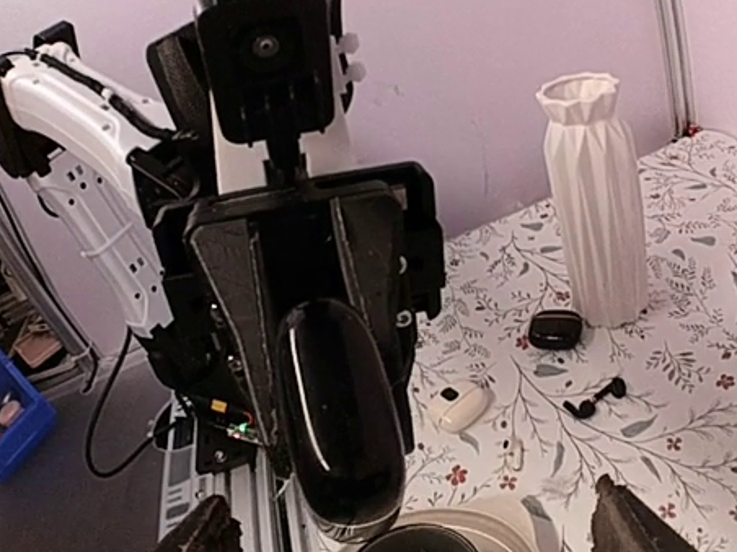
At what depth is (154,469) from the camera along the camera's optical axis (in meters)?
0.582

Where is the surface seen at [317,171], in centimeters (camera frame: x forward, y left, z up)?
(20.1, 1.9, 3.8)

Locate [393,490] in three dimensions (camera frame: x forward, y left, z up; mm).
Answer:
(100, -4, -41)

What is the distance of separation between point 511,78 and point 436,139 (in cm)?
13.6

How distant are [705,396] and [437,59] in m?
0.517

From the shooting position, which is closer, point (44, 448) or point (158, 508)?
point (158, 508)

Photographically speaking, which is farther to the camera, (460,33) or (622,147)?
(460,33)

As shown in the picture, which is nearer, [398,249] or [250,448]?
[398,249]

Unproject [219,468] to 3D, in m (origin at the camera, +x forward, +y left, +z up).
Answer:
(0.545, 0.156, -0.201)

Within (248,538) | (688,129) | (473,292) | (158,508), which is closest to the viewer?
(248,538)

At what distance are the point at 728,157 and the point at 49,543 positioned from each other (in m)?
1.009

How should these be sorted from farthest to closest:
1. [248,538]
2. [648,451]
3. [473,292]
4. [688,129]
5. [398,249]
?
[688,129]
[473,292]
[248,538]
[648,451]
[398,249]

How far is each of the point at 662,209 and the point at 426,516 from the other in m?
0.473

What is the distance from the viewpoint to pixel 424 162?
754 millimetres

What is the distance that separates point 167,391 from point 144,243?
0.888 ft

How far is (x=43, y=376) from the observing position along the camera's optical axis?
817 mm

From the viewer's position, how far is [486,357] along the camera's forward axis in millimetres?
553

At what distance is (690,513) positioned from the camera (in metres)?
0.338

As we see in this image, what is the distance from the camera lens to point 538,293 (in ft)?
1.954

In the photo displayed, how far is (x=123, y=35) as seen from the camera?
0.592m

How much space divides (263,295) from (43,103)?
30.8cm

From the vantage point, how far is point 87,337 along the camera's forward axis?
79.0 cm

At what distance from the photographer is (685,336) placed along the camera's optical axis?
46.6 cm
